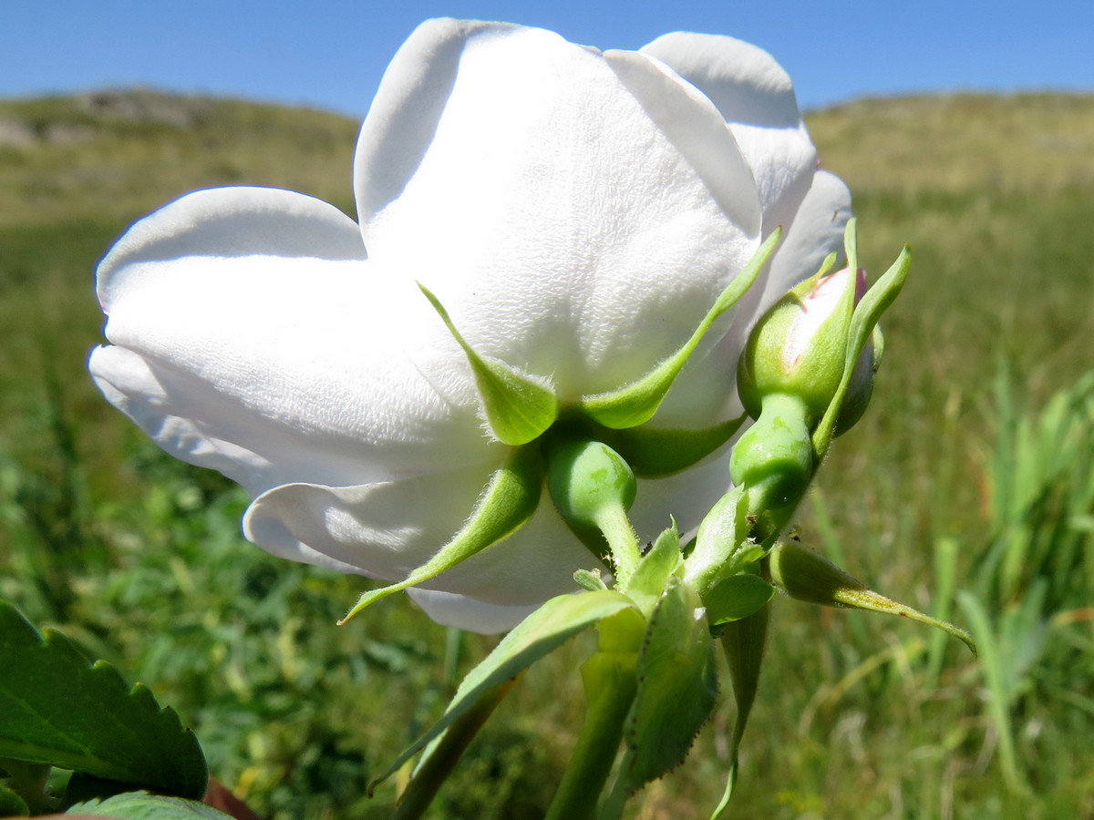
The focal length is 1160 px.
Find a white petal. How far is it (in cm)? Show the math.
Location: (552, 198)
Edges: (378, 93), (713, 296)
Span in pixels = √((713 − 378)² + (296 − 93)²) = 392 px
Actual span ≈ 3.7 cm
Depth = focal length × actual span / span in pixels = 1160 × 3.7 / 392 = 10.9 cm
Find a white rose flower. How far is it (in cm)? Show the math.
Location: (516, 271)
Edges: (160, 446), (800, 124)
Span in pixels = √((800 − 160)² + (446 − 124)²) = 716 px
Actual span ≈ 6.8 cm
Depth = focal length × actual span / span in pixels = 1160 × 6.8 / 716 = 11.0 cm
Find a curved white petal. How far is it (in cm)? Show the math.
Location: (441, 510)
Edges: (247, 534), (696, 524)
Span in pixels = √((696 − 247)² + (534 − 524)²) = 449 px
Actual span ≈ 4.5 cm
Depth = focal length × actual span / span in pixels = 1160 × 4.5 / 449 = 11.6 cm
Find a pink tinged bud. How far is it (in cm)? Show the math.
Location: (810, 349)
Edges: (757, 416), (849, 268)
Span in pixels = √((849 − 757)² + (416 − 268)²) = 174 px
Actual span ≈ 1.6 cm
Depth = focal length × actual span / span in pixels = 1160 × 1.6 / 174 = 10.7 cm
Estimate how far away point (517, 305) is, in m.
0.108
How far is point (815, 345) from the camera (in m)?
0.106
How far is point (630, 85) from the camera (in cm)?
10.7
